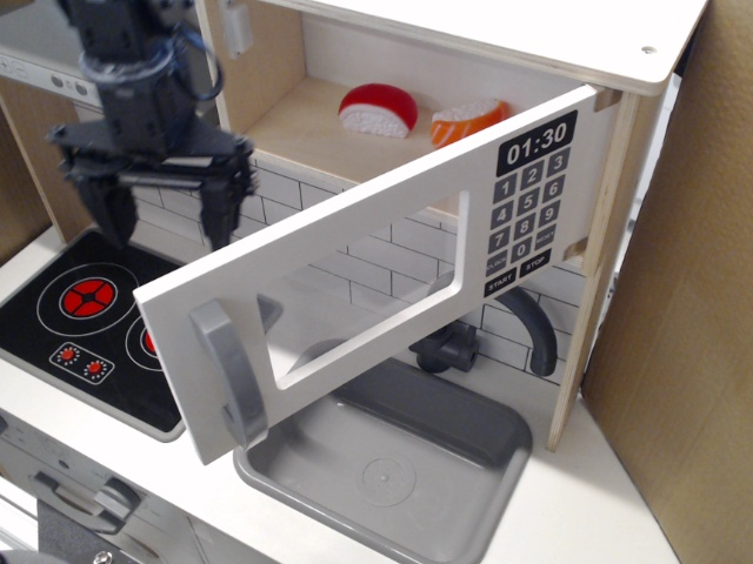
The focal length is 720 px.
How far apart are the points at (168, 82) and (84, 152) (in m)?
0.064
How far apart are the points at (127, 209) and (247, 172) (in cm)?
8.3
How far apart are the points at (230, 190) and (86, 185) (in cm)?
7.3
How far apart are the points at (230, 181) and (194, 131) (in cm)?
3.1
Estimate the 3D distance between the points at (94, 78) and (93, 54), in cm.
1.0
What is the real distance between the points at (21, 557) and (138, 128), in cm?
18.9
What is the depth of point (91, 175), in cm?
36.1
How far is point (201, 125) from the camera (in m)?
0.362
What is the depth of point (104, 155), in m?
0.372
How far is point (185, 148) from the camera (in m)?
0.348
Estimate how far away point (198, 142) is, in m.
0.352
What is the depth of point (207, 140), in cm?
35.3
